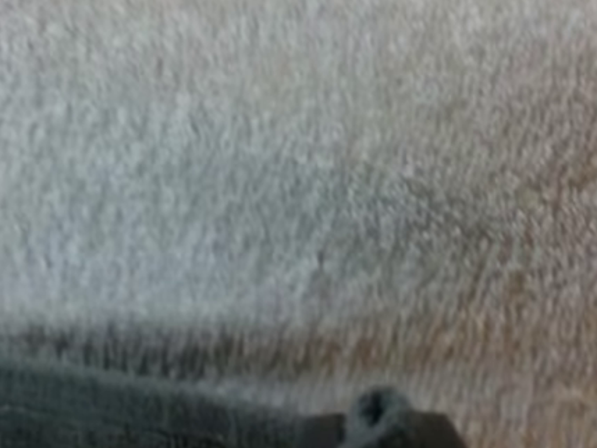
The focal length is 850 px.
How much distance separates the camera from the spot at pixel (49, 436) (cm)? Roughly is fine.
About 16cm.
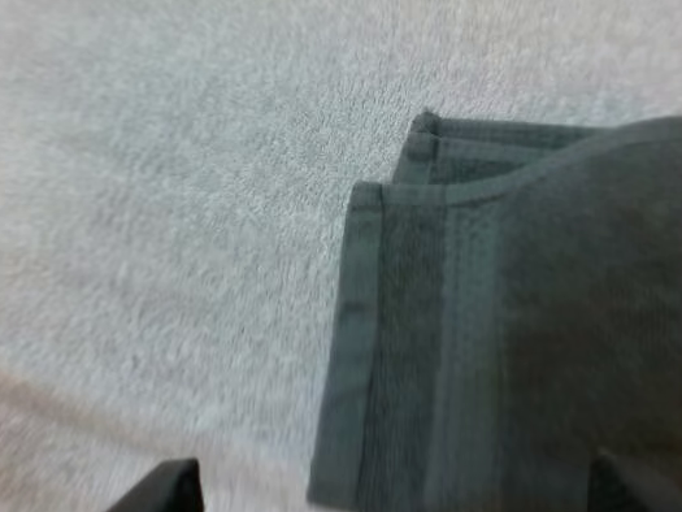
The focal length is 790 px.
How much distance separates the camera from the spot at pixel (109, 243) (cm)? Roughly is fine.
About 38cm.
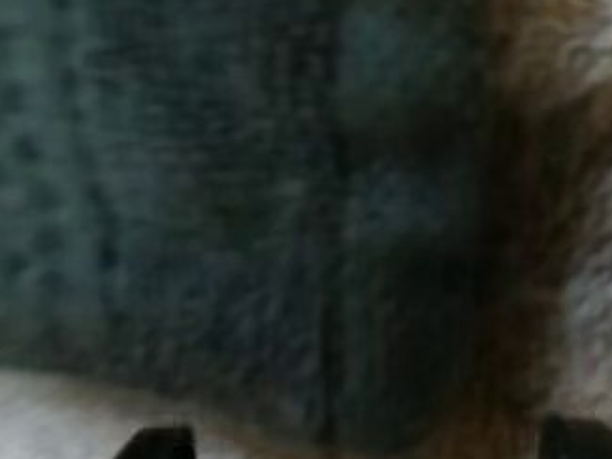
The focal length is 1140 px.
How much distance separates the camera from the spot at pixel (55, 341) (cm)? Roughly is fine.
About 14cm.
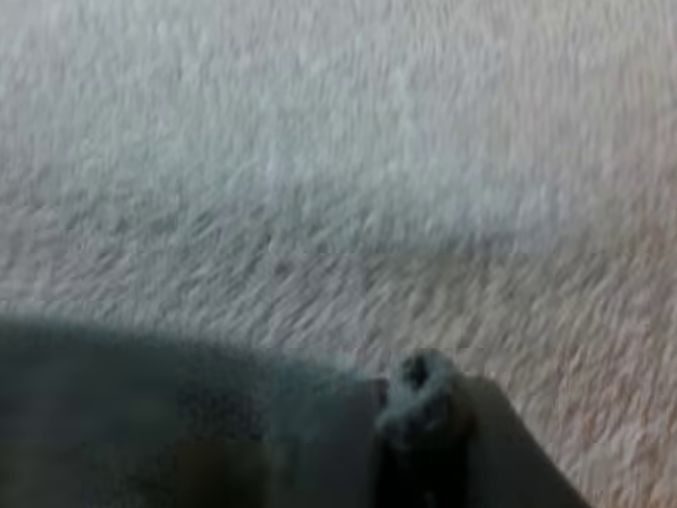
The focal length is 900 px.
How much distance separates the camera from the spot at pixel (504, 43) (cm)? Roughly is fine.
About 21cm.
